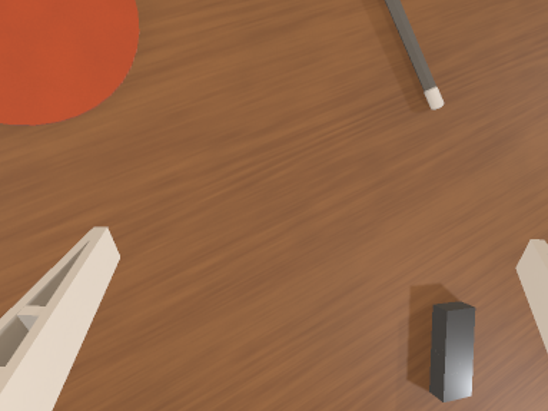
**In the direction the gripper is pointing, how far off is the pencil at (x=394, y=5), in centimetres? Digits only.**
19.7

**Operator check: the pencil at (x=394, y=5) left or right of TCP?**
right

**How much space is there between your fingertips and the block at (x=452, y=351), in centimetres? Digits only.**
21.4

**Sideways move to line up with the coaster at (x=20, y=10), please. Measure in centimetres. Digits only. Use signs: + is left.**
13.3

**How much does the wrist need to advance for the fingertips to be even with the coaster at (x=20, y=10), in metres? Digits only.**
0.118

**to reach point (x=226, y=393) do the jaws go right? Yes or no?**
No.

